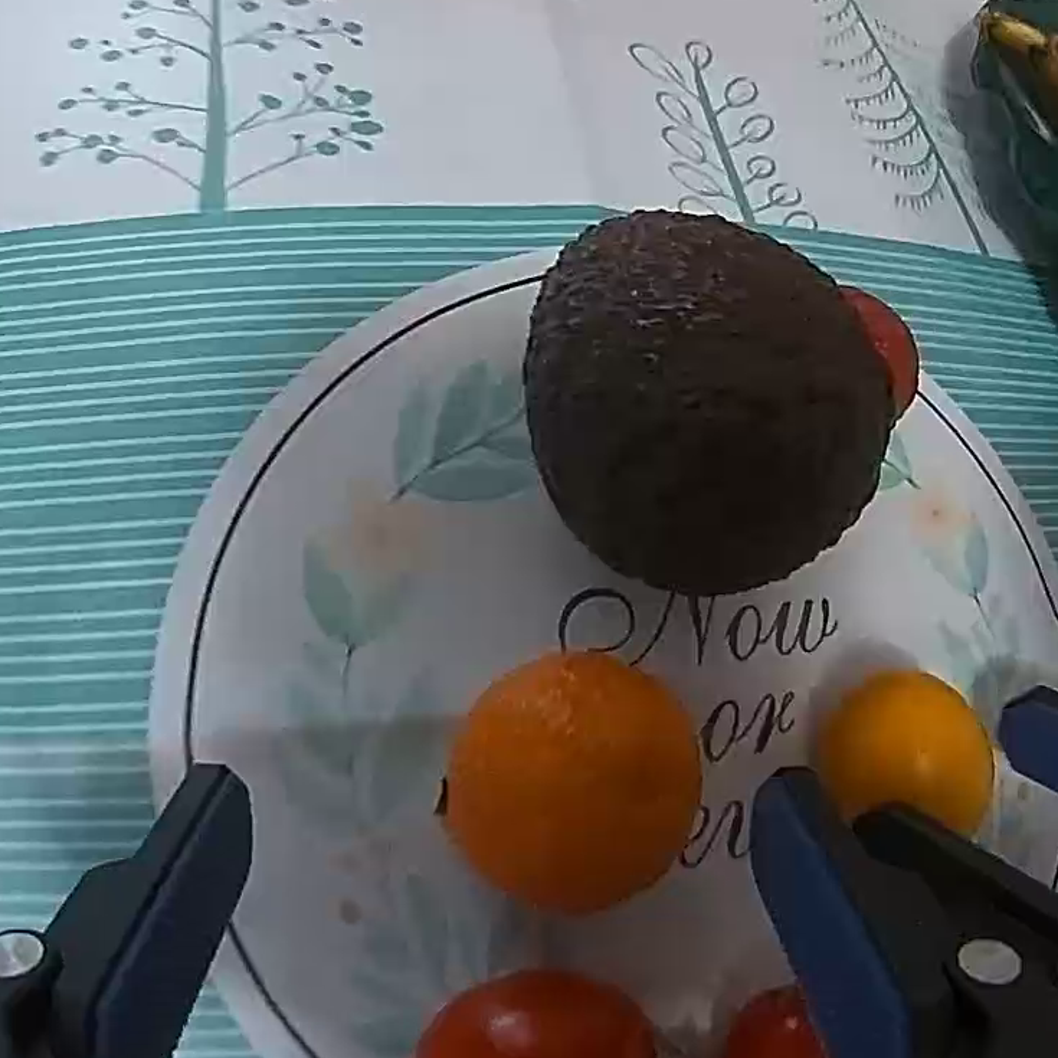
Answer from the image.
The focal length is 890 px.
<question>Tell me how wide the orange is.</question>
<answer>~1.5in.</answer>
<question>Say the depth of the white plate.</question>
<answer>~6.0in.</answer>
